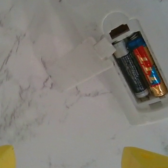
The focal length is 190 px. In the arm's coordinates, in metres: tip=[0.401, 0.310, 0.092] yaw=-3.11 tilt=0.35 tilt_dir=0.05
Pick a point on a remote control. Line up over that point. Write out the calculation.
Remote control: at (149, 110)
Going straight down, the gripper lands at: (100, 89)
Gap right in the image: about 0.037 m
Gap up in the image: about 0.002 m
Image right, in the arm's axes = (cos(yaw), sin(yaw)) = (cos(-3.11), sin(-3.11)) = (-1.000, -0.032)
Image up, in the arm's axes = (-sin(yaw), cos(yaw)) = (0.032, -1.000)
Move = gap right * image right + gap up * image up = 0.037 * (-1.000, -0.032) + 0.002 * (0.032, -1.000) = (-0.037, -0.003) m
Target = tip + move = (0.401, 0.310) + (-0.037, -0.003) = (0.364, 0.307) m
Length of the move = sqrt((-0.037)^2 + (-0.003)^2) = 0.037 m
Lined up before moving (within 0.02 m)? 0.037 >= 0.02, so no
